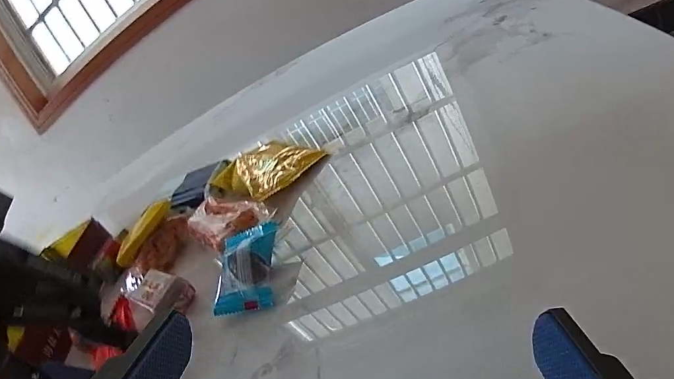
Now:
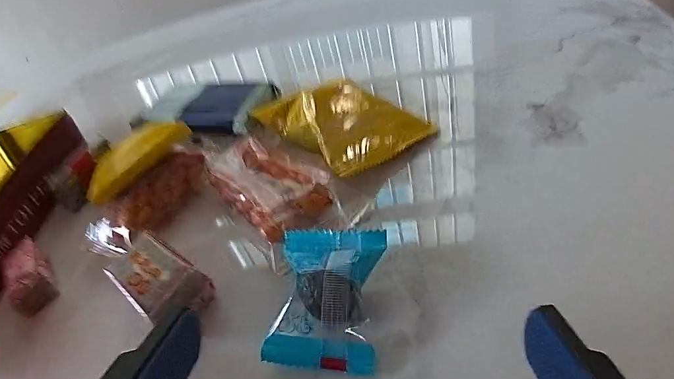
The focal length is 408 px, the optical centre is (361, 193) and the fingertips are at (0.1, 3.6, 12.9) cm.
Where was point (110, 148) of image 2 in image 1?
[128, 232]
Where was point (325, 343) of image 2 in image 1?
[244, 293]
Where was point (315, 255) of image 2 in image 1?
[236, 245]
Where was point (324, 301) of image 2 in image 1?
[240, 269]
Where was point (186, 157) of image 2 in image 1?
[174, 221]
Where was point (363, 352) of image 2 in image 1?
[265, 293]
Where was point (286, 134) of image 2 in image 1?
[234, 189]
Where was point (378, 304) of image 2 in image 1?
[281, 268]
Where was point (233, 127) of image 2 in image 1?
[204, 196]
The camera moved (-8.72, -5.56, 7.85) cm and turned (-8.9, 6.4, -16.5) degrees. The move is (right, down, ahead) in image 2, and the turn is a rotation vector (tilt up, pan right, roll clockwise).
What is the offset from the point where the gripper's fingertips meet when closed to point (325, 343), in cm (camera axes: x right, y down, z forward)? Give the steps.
In image 1: (244, 293)
Lens distortion: small
Without the rotation = (244, 293) rotated by (8.9, -6.4, 16.5) degrees = (181, 187)
Parallax in y = 187 - 343 = -156 px
Pixels from centre = 187 - 193 = -6 px
Depth = (focal length * move down - pixels from centre * move ahead) / parallax = (408 * (-5.56) - (-6) * 7.85) / (-156) = (-2268.48 - (-47.1)) / (-156) = -2221.38 / (-156) = 14.2 cm
Right of the camera: about -1.3 cm
Down from the camera: about 5.5 cm
Offset = (right, down, depth) - fingertips = (-1.3, 5.5, 14.2) - (0.1, 3.6, 12.9) = (-1.4, 1.9, 1.3) cm
Is that point where the fingertips would close? no
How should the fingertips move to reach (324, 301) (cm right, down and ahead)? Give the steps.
In image 1: (240, 269)
Lens distortion: small
Without the rotation = (240, 269) rotated by (8.9, -6.4, 16.5) degrees = (182, 162)
Parallax in x = 182 - 324 = -142 px
Pixels from centre = 182 - 361 = -179 px
Depth = (focal length * move right - pixels from centre * move ahead) / parallax = (408 * (-8.72) - (-179) * 7.85) / (-142) = (-3557.76 - (-1405.15)) / (-142) = -2152.61 / (-142) = 15.2 cm
Right of the camera = (x - centre x) * depth / focal length = (324 - 361) * 15.2 / 408 = -1.4 cm
Down from the camera = (y - centre y) * depth / focal length = (301 - 193) * 15.2 / 408 = 4.0 cm
Offset = (right, down, depth) - fingertips = (-1.4, 4.0, 15.2) - (0.1, 3.6, 12.9) = (-1.5, 0.4, 2.3) cm
Is that point where the fingertips would close? no
